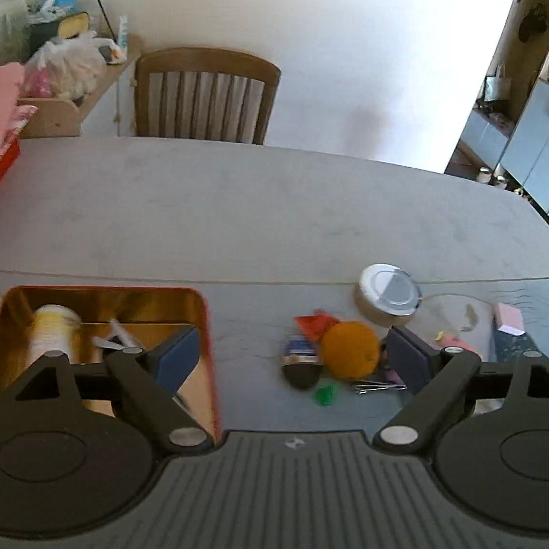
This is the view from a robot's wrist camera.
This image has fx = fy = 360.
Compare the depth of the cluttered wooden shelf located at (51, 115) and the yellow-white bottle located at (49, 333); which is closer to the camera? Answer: the yellow-white bottle
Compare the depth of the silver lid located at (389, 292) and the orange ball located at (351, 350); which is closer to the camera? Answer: the orange ball
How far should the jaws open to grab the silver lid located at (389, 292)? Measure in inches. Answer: ~3.0 inches
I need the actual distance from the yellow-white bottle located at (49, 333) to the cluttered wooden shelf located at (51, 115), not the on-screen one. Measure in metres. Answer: ~0.463 metres
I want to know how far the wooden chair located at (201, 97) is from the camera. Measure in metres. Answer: ~1.080 metres
